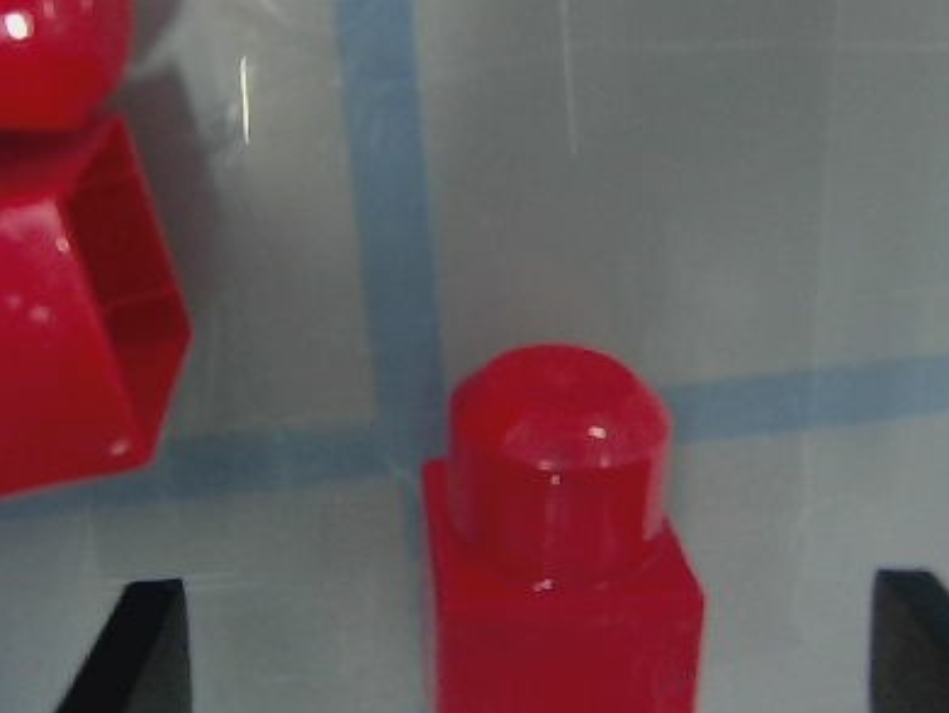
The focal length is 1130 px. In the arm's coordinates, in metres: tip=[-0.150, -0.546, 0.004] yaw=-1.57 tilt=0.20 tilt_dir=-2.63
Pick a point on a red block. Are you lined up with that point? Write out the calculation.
Red block: pixel (565, 570)
Where the gripper would land: (522, 601)
Offset right in the picture ≈ 0.001 m
Offset up in the picture ≈ 0.022 m
Picture right, in the arm's axes = (cos(yaw), sin(yaw)) = (cos(-1.57), sin(-1.57)) = (0.001, -1.000)
Picture up, in the arm's axes = (-sin(yaw), cos(yaw)) = (1.000, 0.001)
Move = offset right × picture right + offset up × picture up = 0.001 × (0.001, -1.000) + 0.022 × (1.000, 0.001) = (0.022, -0.001) m
Goal = tip + move = (-0.150, -0.546) + (0.022, -0.001) = (-0.128, -0.547) m
Distance to move = √(0.022² + (-0.001)²) = 0.022 m
Lined up (within 0.02 m)? 0.022 ≥ 0.02, so no
